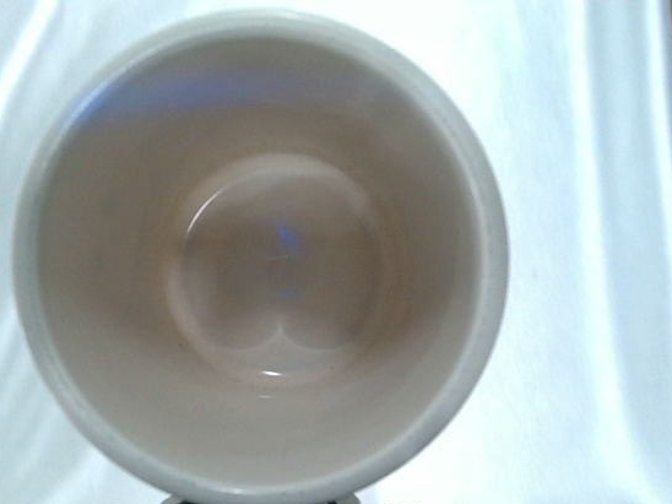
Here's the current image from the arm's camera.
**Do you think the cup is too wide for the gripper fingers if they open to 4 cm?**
yes

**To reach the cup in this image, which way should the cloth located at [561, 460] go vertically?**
up

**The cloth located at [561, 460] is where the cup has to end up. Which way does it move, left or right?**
right

